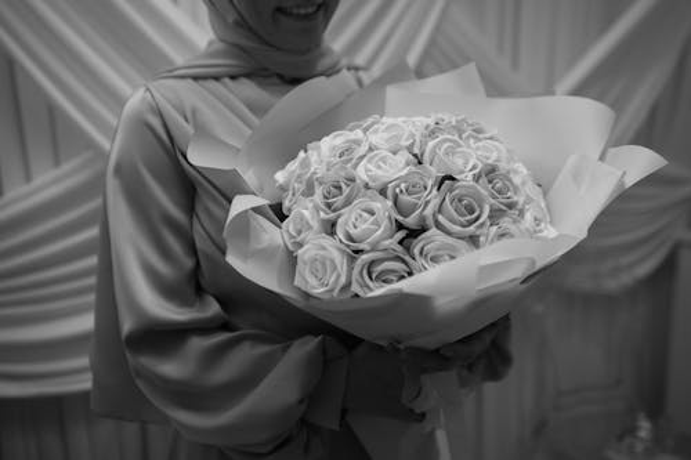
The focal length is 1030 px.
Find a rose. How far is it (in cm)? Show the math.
Location: (382, 270)
Edges: (353, 281), (411, 259)
Span in the image = √((411 - 353)² + (281 - 259)²) = 62 px
Physical span ≈ 6.5 cm
Distance = focal length × physical span / span in the image = 1030 × 6.5 / 62 = 108.0 cm
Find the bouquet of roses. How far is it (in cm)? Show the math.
Location: (416, 199)
Edges: (225, 224), (661, 166)
Span in the image = √((661 - 225)² + (224 - 166)²) = 440 px
Physical span ≈ 48.1 cm
Distance = focal length × physical span / span in the image = 1030 × 48.1 / 440 = 112.6 cm
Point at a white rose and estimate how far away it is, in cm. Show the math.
Location: (368, 224)
Edges: (336, 232), (393, 217)
Span in the image = √((393 - 336)² + (232 - 217)²) = 59 px
Physical span ≈ 6.2 cm
Distance = focal length × physical span / span in the image = 1030 × 6.2 / 59 = 108.2 cm
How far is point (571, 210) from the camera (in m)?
1.156
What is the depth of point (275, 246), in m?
1.129
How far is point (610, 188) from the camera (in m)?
1.123
